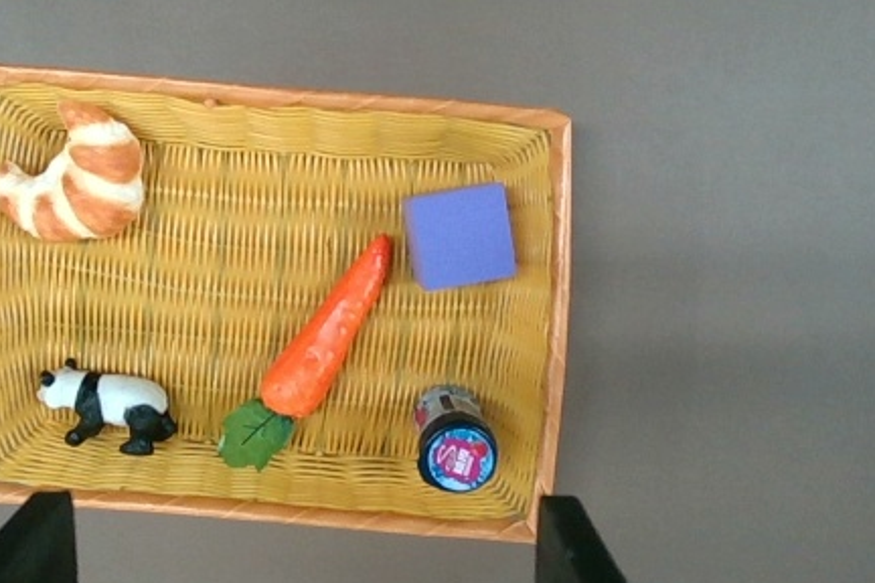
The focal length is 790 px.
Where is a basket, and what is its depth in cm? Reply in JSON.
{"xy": [274, 185], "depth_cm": 55.8}
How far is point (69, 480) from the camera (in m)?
0.521
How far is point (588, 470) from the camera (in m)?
0.580
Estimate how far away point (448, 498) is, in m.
0.537
